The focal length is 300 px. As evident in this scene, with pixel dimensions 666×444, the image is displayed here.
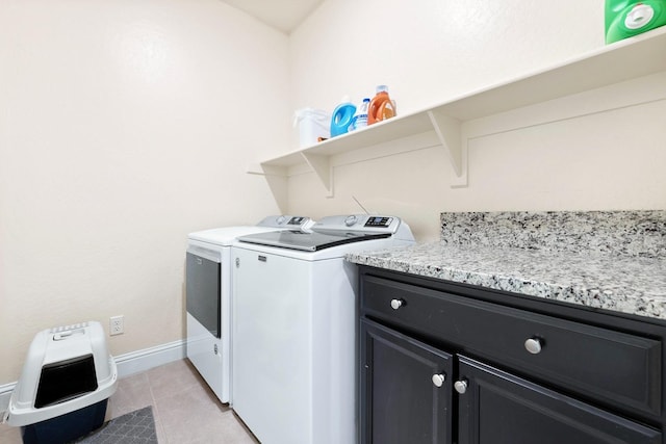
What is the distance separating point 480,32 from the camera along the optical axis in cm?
134

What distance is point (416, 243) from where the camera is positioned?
1.50m

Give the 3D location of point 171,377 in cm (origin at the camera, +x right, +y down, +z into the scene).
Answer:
(-102, 98, 186)

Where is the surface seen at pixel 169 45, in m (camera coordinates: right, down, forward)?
(-1.12, -1.21, 2.02)

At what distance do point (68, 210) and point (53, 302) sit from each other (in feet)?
1.70

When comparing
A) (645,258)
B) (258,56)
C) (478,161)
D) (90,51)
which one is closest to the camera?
(645,258)

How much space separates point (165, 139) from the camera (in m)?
2.00

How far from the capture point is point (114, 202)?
6.00 feet

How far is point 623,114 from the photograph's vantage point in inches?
39.2

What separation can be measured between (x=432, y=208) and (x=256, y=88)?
1.77 metres

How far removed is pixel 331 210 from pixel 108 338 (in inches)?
63.8

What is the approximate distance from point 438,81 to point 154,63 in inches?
71.3

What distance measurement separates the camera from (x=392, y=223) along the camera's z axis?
4.66 feet

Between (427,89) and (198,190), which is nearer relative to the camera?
(427,89)

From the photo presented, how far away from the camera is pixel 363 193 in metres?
1.90

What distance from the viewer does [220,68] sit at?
88.2 inches

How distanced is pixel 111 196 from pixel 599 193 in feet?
7.97

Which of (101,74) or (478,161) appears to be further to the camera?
(101,74)

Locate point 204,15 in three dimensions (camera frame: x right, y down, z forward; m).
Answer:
(-0.94, -1.52, 2.16)

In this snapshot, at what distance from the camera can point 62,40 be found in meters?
1.67

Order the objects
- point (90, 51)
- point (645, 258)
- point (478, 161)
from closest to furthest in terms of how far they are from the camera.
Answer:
point (645, 258) < point (478, 161) < point (90, 51)

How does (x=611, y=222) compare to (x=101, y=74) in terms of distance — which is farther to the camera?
(x=101, y=74)

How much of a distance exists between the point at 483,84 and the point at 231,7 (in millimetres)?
2033
